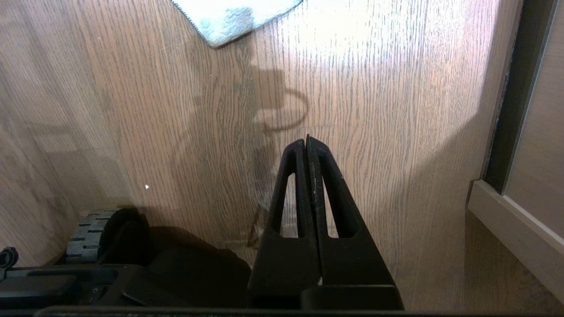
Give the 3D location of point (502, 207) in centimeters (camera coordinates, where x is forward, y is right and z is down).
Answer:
(42.9, 34.4, 8.2)

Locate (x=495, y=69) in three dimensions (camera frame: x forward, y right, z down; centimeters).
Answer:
(42.3, 32.6, -12.9)

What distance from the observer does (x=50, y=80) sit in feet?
1.447

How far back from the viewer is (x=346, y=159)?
0.485 metres

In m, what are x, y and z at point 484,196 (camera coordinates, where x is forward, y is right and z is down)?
(0.472, 0.346, 0.071)

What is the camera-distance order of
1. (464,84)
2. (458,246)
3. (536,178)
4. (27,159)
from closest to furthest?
1. (536,178)
2. (464,84)
3. (27,159)
4. (458,246)

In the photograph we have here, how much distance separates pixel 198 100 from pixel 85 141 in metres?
0.216

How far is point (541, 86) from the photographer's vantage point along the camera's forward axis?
357 mm

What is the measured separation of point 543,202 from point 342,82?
1.043 feet

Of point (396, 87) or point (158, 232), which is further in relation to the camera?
point (158, 232)

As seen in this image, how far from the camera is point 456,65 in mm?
419

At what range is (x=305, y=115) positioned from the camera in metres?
0.456

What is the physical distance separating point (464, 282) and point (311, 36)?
0.611 m

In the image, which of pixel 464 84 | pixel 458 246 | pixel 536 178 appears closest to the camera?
pixel 536 178

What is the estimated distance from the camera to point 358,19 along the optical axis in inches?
15.69

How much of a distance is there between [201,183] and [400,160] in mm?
351

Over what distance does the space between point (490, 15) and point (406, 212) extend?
1.114 ft

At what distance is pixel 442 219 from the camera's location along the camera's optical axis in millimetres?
536

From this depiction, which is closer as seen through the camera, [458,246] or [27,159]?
[27,159]

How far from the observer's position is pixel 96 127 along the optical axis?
47.1 centimetres

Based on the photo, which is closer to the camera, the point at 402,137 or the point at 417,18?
the point at 417,18

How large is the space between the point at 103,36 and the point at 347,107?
1.246 ft

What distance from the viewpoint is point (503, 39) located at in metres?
0.408
